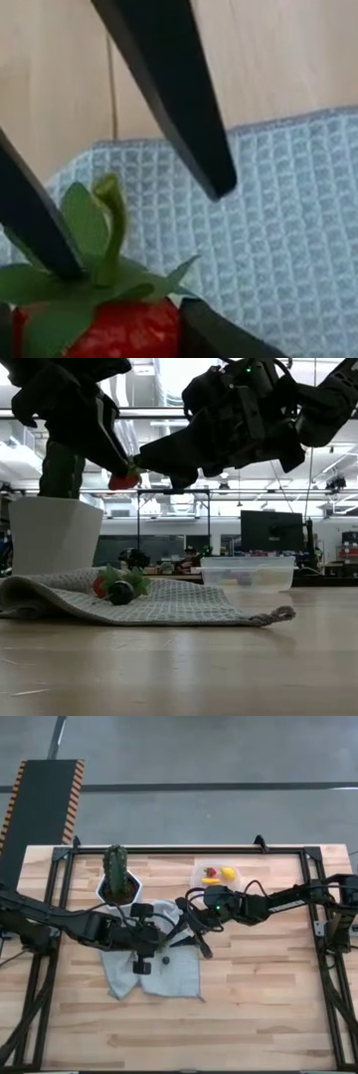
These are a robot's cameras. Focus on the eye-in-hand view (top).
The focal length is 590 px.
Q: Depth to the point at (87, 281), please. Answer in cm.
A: Roughly 10.1 cm.
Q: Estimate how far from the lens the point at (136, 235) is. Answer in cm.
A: Roughly 25.6 cm.
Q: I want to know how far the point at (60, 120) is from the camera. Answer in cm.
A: Roughly 28.6 cm.
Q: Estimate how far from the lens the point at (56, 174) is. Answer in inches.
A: Roughly 10.2 in.
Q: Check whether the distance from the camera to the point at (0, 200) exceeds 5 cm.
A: Yep.
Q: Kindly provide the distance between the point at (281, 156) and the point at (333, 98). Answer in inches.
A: Roughly 1.3 in.
